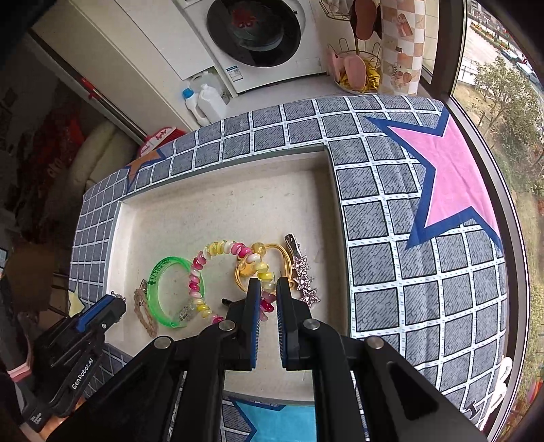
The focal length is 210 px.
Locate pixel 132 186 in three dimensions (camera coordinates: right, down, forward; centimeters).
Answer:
(-23.1, -8.0, 30.3)

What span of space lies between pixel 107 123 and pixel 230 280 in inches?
51.18

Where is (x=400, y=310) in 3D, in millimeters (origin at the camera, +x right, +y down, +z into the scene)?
(109, 64, 137)

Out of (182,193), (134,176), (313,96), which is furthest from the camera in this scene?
(313,96)

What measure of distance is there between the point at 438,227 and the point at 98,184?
0.615m

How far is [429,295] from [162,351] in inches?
7.54

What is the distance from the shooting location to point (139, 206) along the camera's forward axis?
0.267 metres

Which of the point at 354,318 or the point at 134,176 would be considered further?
the point at 134,176

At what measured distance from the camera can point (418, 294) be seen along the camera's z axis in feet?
0.445

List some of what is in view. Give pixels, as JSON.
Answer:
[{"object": "spiral hair tie", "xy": [217, 272]}]

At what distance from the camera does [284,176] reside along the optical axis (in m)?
0.208

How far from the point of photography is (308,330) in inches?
2.75

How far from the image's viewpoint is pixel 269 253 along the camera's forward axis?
0.615 ft

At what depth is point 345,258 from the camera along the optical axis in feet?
0.460

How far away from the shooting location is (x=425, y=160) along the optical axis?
0.538ft

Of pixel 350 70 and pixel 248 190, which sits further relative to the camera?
pixel 350 70

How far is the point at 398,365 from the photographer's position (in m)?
0.047

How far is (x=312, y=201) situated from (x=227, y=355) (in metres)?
0.156
